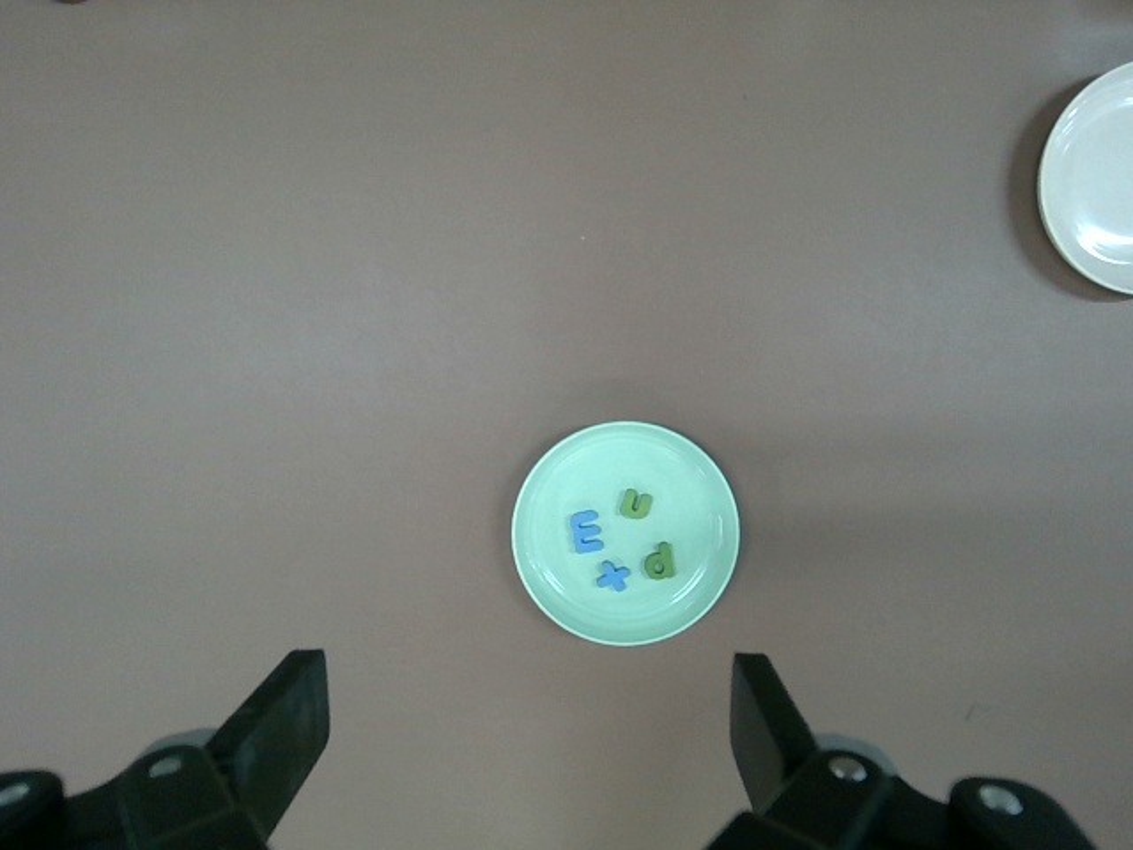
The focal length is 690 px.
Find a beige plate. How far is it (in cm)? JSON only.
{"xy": [1091, 179], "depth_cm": 59.4}
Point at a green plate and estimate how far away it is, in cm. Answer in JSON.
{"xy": [624, 532], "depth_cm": 62.4}
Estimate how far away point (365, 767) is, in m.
0.645
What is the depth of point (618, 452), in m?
0.619
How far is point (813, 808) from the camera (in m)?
0.095
